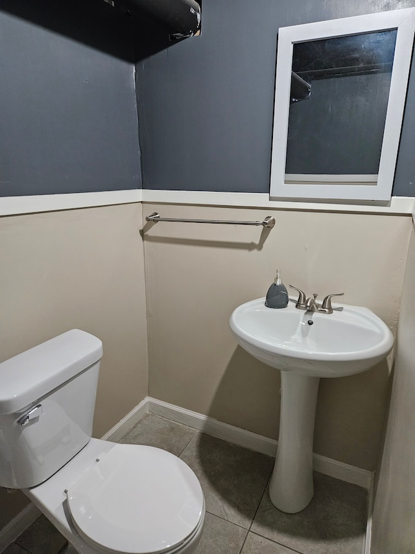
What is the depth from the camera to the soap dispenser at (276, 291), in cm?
142.7
